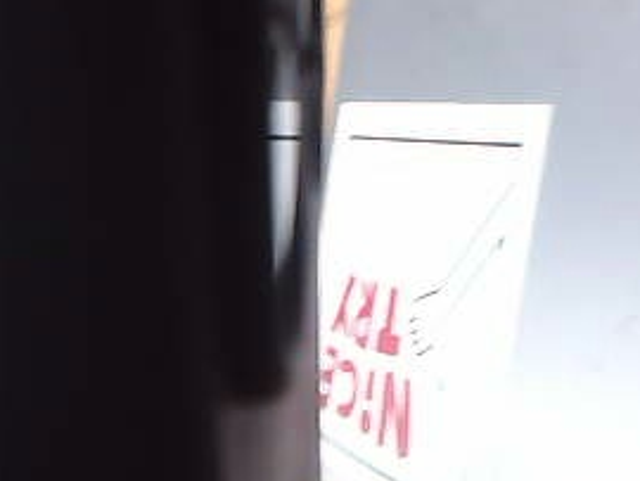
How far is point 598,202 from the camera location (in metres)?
0.187

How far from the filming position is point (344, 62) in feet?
0.937

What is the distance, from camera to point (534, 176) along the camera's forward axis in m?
0.204

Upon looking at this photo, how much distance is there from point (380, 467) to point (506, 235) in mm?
65

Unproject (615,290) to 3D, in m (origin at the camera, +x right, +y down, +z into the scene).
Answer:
(0.050, 0.008, 0.180)

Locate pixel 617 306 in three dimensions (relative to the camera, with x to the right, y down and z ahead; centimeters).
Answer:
(5.0, 1.1, 17.9)

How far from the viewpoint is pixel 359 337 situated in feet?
0.851

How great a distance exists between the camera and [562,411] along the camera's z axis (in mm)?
189

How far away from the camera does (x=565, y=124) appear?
19.8cm

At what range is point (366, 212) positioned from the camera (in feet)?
0.869

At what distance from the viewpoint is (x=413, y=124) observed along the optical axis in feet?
0.814

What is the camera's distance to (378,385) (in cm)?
24.8

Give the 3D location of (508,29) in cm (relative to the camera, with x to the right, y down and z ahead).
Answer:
(3.8, -4.3, 21.9)
